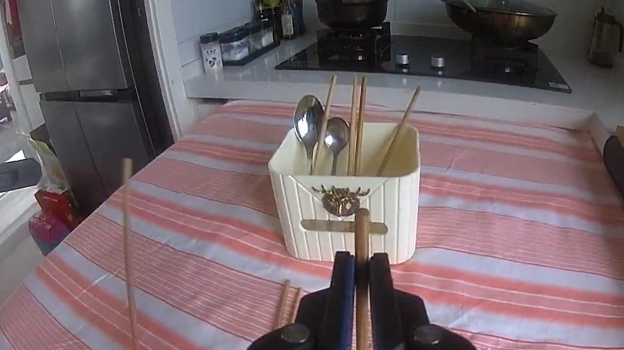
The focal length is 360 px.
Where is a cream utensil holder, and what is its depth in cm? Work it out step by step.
Location: (317, 206)
Endpoints: (273, 188), (418, 194)
Size in pixels = √((418 - 273)² + (194 - 188)²) = 145 px
Physical size ≈ 15.4 cm
Distance from the camera = focal length × physical size / size in pixels = 360 × 15.4 / 145 = 38.2 cm
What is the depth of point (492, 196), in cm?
51.8
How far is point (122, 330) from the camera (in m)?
0.327
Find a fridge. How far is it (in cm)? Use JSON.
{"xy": [80, 8], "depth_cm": 82.8}
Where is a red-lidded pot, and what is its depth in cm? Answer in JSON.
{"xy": [350, 6], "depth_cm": 93.4}
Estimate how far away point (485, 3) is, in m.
0.813
